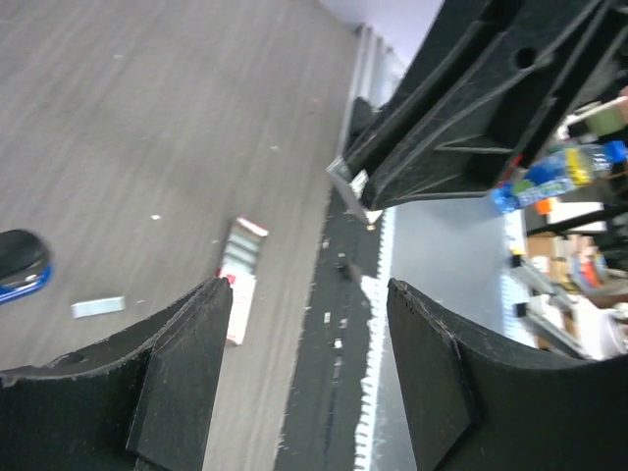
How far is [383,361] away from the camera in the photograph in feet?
1.629

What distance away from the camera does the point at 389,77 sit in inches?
29.17

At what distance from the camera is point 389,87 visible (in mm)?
728

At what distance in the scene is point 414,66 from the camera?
0.162 m

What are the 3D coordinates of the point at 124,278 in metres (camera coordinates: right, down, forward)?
(-0.163, 0.035, 0.328)

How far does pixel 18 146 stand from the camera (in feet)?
1.004

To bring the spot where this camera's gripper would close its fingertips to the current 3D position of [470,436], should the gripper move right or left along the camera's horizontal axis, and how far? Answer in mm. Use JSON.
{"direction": "right", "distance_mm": 33}

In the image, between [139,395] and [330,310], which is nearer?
[139,395]

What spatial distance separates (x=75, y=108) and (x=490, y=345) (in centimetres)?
39.1

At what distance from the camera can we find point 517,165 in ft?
0.625

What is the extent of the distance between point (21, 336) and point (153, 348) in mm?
264

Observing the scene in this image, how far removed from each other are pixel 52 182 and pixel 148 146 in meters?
0.094

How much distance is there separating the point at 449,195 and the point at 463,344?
11.6 centimetres

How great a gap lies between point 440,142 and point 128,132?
1.052ft

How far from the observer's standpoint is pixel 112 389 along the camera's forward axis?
0.203 feet

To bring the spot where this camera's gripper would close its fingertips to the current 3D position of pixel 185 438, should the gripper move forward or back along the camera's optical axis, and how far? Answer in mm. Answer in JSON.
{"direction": "back", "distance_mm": 51}

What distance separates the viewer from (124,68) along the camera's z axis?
388 mm

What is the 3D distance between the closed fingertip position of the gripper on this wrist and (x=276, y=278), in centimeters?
28.5

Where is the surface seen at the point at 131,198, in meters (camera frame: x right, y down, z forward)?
(-0.168, -0.036, 0.353)

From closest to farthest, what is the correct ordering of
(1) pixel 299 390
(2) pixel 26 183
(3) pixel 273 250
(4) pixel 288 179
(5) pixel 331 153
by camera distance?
(2) pixel 26 183
(1) pixel 299 390
(3) pixel 273 250
(4) pixel 288 179
(5) pixel 331 153

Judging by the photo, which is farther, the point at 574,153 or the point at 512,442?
the point at 574,153

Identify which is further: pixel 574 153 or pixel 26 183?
pixel 574 153

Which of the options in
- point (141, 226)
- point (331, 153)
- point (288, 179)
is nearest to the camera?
point (141, 226)

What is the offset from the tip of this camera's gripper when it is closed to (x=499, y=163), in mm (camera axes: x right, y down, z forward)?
(91, -54, 33)

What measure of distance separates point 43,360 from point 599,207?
385.1 cm

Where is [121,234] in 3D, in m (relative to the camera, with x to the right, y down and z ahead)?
(-0.170, -0.003, 0.337)

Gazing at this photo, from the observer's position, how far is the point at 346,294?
0.491 m
